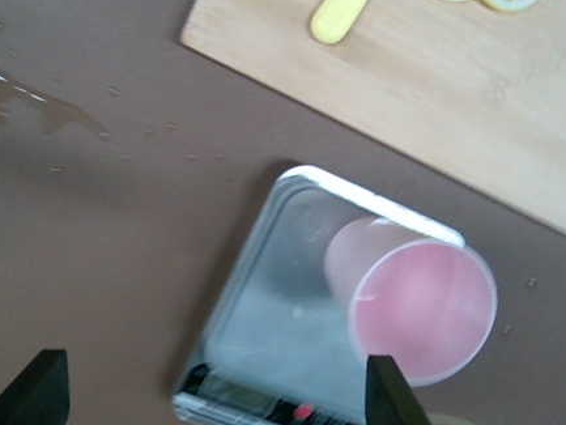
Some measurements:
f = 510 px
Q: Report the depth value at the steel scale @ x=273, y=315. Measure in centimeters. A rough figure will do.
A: approximately 34 cm
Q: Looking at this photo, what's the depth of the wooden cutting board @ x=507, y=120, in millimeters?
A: approximately 350 mm
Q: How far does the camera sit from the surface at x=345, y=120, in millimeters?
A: approximately 334 mm
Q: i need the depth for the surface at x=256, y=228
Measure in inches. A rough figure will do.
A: approximately 13 in
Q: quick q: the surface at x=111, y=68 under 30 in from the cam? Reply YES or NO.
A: YES
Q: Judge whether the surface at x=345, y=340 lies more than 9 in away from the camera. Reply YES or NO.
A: YES
